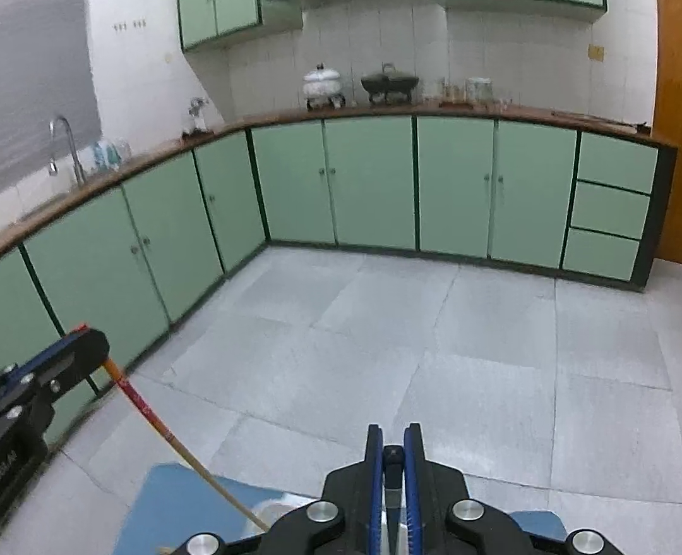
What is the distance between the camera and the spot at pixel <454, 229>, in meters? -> Close to 1.842 m.
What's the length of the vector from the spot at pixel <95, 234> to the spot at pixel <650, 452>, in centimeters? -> Around 209.4 cm.
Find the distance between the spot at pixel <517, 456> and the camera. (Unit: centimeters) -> 94.4 cm or so.
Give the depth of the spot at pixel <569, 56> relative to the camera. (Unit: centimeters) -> The spot at pixel <569, 56> sits about 157.5 cm away.
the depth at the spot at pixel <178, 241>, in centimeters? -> The depth is 171.4 cm.
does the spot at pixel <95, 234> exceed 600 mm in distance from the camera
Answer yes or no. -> Yes.
